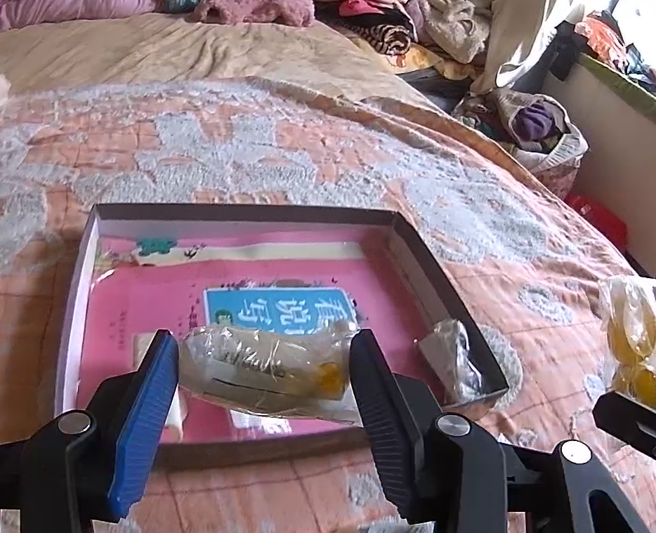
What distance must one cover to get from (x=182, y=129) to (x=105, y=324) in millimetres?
359

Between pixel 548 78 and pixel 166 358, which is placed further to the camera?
pixel 548 78

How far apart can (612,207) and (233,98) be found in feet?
5.340

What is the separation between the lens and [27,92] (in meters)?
0.572

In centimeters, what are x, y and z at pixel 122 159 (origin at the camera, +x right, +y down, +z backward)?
(-24.3, -12.8, -46.3)

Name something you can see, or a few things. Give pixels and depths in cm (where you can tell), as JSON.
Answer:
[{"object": "box", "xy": [424, 261], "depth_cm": 40.4}, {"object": "clear packet", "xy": [266, 370]}]

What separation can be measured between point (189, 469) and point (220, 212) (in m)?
0.232

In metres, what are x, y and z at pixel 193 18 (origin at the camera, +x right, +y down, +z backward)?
(-0.412, -0.801, -1.183)

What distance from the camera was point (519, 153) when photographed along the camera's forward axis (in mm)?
1437

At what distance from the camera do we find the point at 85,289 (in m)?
0.293

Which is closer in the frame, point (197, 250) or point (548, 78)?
point (197, 250)

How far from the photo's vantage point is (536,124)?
4.729ft

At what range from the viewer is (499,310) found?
0.410m

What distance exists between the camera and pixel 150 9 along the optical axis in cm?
115.7

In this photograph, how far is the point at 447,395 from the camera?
0.302m

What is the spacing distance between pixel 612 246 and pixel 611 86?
4.594ft

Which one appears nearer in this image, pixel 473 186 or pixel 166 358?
pixel 166 358

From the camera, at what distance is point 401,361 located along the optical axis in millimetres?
338
